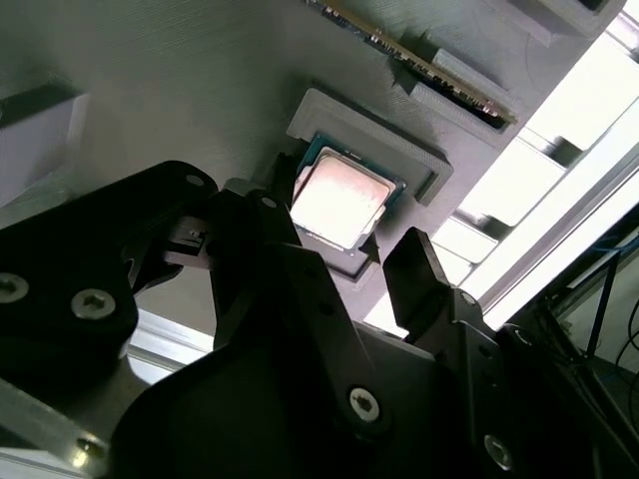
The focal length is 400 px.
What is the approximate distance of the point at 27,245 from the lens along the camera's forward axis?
0.072 m

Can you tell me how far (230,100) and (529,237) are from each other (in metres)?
0.140

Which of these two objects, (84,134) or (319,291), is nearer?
(319,291)

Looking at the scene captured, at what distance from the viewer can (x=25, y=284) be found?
6.5 cm

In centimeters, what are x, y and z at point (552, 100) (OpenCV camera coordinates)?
(8.5, -5.0, 14.3)

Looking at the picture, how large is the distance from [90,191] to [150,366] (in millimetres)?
116

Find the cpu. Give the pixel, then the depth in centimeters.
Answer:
(340, 199), 14.3 centimeters

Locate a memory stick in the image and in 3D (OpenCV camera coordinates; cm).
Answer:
(418,63), at (2.7, -4.6, 10.6)

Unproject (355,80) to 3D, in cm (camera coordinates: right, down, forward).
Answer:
(1.3, -5.3, 13.4)

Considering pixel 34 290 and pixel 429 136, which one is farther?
pixel 429 136

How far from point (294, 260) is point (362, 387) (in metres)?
0.035

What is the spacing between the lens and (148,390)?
0.205 ft

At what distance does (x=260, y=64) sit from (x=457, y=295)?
9.9 cm

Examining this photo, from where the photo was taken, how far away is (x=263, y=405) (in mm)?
66

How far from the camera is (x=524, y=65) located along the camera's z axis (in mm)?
131

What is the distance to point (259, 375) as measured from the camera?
0.071m

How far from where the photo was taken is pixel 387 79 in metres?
0.133

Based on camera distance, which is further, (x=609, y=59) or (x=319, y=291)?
(x=609, y=59)

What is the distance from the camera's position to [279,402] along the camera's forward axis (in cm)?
6.7
